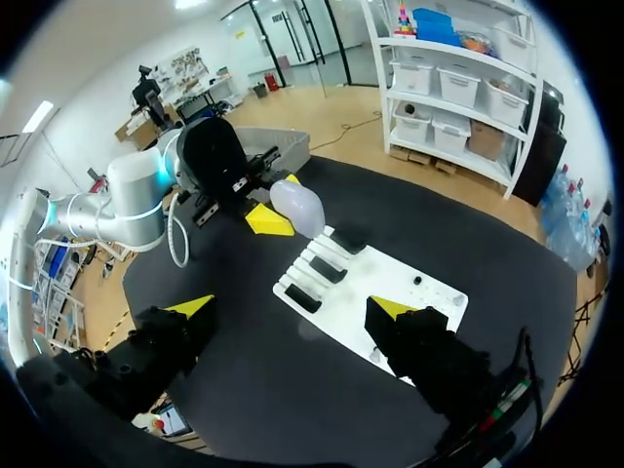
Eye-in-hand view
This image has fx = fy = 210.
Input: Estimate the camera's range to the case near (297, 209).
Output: 157 mm
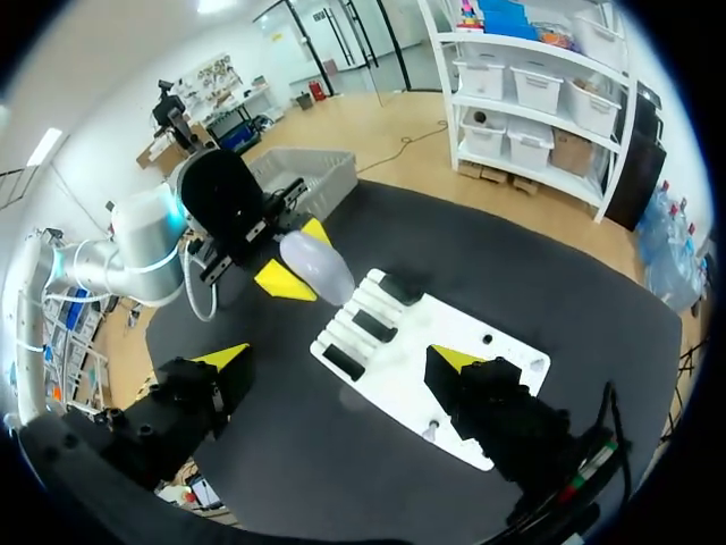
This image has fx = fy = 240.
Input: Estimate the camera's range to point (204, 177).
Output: 168 mm
